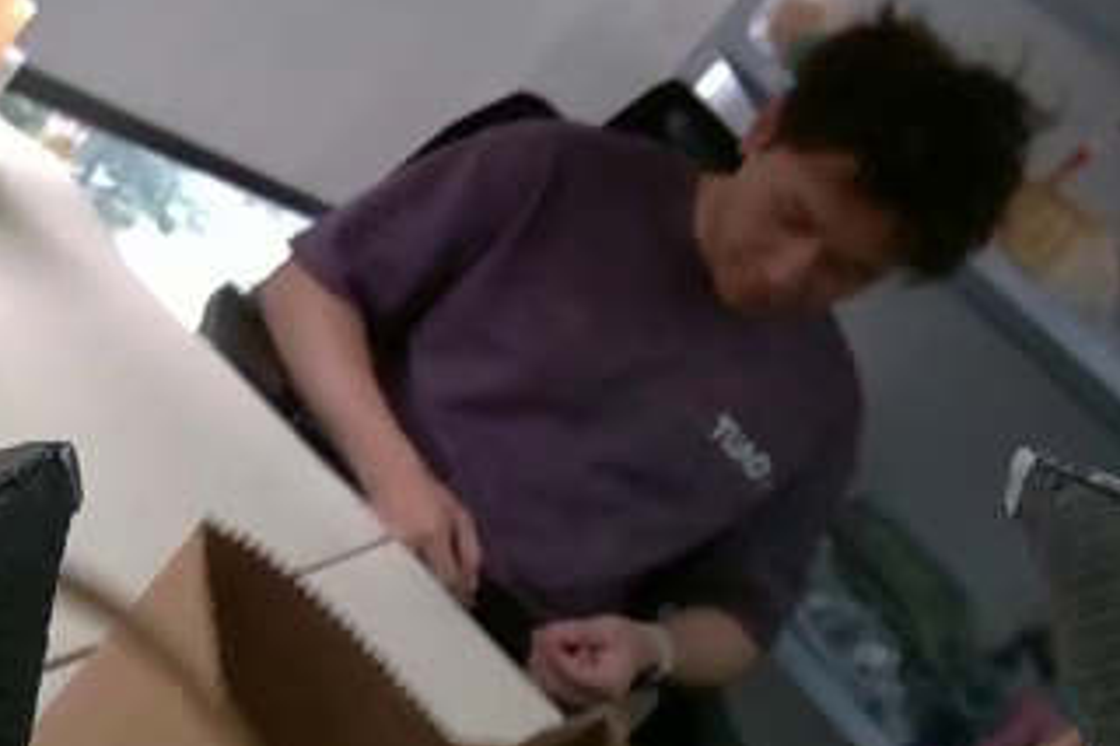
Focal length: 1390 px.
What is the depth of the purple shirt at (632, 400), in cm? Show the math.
Real span ~ 50.7 cm
Opposite edges: (475, 137), (774, 636)
Span in the image = sqrt((774 - 475)**2 + (636 - 137)**2) = 582 px
Distance = focal length * real span / span in the image = 1390 * 50.7 / 582 = 121.1 cm
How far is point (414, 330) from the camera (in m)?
1.174
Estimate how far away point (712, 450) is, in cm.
113.5
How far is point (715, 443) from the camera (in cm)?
113.4
